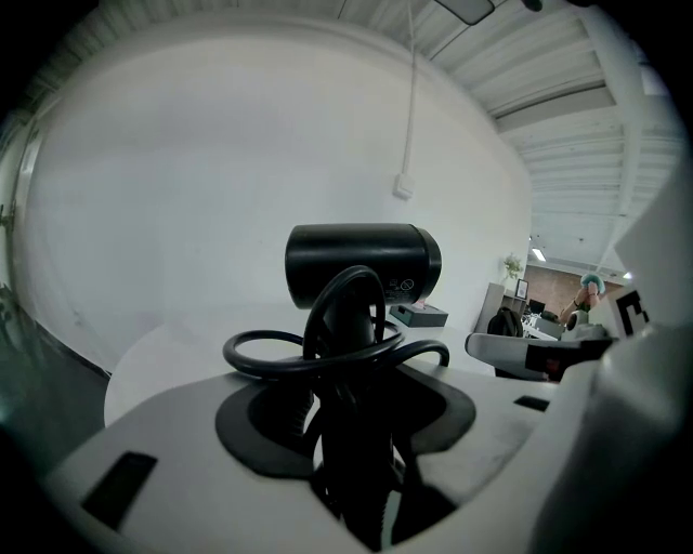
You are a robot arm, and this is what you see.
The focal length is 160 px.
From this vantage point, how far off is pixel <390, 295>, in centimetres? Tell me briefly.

Relative to the camera, pixel <390, 295> sits at a depth of 12.6 centimetres.

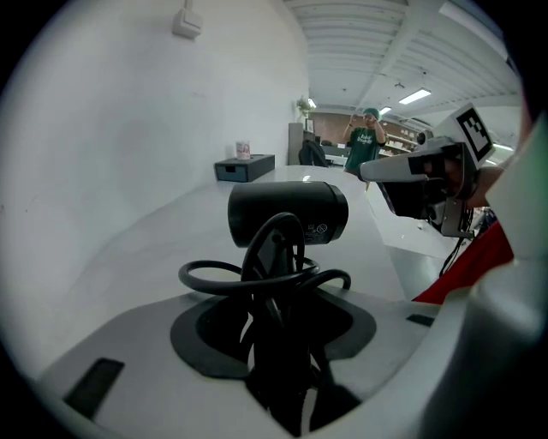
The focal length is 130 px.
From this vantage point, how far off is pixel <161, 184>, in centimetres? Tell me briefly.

Relative to the camera, pixel <161, 184> sits at a depth of 29.1 centimetres.

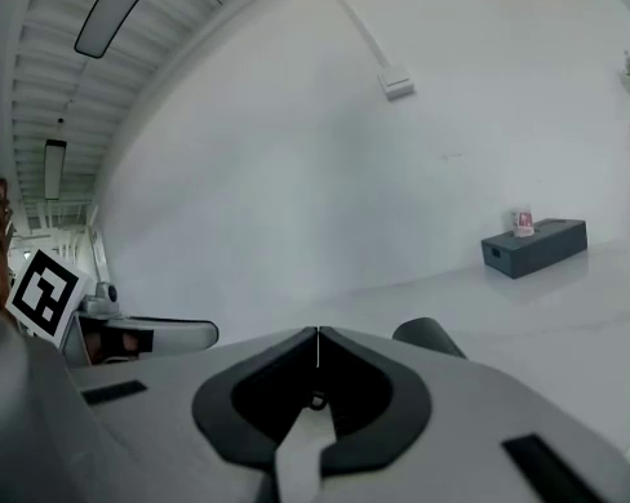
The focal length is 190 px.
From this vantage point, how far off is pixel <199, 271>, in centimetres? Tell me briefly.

Relative to the camera, pixel <199, 271> sits at a depth of 87.2 centimetres.

